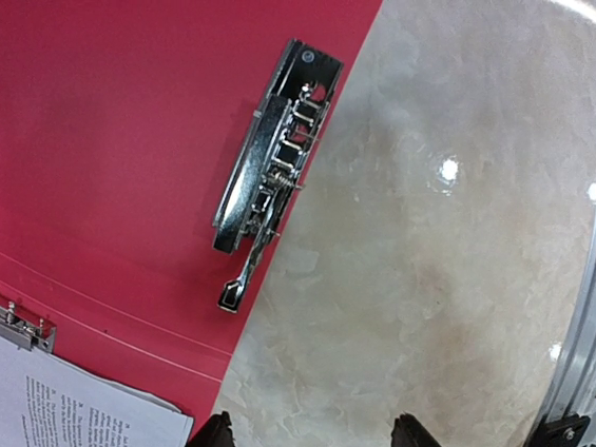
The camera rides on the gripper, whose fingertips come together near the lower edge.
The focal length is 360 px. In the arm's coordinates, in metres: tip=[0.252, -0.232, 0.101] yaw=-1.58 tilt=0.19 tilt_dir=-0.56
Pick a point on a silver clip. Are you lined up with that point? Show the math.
Silver clip: pixel (283, 136)
Spot straight below the gripper: (293, 296)
Gap right in the image: about -0.005 m
Gap up in the image: about 0.082 m
Image right, in the arm's axes = (cos(yaw), sin(yaw)) = (cos(-1.58), sin(-1.58)) = (-0.009, -1.000)
Image up, in the arm's axes = (-sin(yaw), cos(yaw)) = (1.000, -0.009)
Move = gap right * image right + gap up * image up = -0.005 * (-0.009, -1.000) + 0.082 * (1.000, -0.009) = (0.082, 0.004) m
Target = tip + move = (0.252, -0.232) + (0.082, 0.004) = (0.334, -0.228) m
Distance to move = sqrt(0.082^2 + 0.004^2) = 0.082 m
Lined up (within 0.02 m)? 0.082 >= 0.02, so no
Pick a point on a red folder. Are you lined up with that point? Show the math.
Red folder: pixel (116, 105)
Spot straight below the gripper: (293, 296)
Gap right in the image: about -0.089 m
Gap up in the image: about 0.102 m
Image right, in the arm's axes = (cos(yaw), sin(yaw)) = (cos(-1.58), sin(-1.58)) = (-0.009, -1.000)
Image up, in the arm's axes = (-sin(yaw), cos(yaw)) = (1.000, -0.009)
Move = gap right * image right + gap up * image up = -0.089 * (-0.009, -1.000) + 0.102 * (1.000, -0.009) = (0.103, 0.088) m
Target = tip + move = (0.252, -0.232) + (0.103, 0.088) = (0.355, -0.144) m
Distance to move = sqrt(0.103^2 + 0.088^2) = 0.135 m
Lined up (within 0.02 m)? 0.135 >= 0.02, so no
